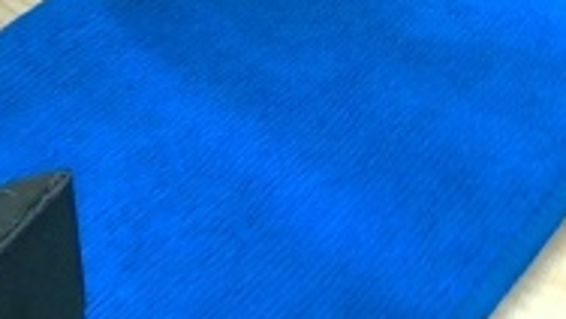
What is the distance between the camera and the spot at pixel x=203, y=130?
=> 176 millimetres.
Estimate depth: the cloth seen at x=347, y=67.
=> 184 millimetres.
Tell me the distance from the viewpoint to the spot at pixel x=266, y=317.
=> 147 millimetres.
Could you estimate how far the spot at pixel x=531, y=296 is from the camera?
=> 147 millimetres.
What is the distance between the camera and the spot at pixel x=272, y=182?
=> 166 millimetres.
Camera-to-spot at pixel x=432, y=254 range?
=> 152 millimetres.
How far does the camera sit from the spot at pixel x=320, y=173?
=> 166 millimetres.
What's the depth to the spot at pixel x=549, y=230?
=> 152 millimetres.
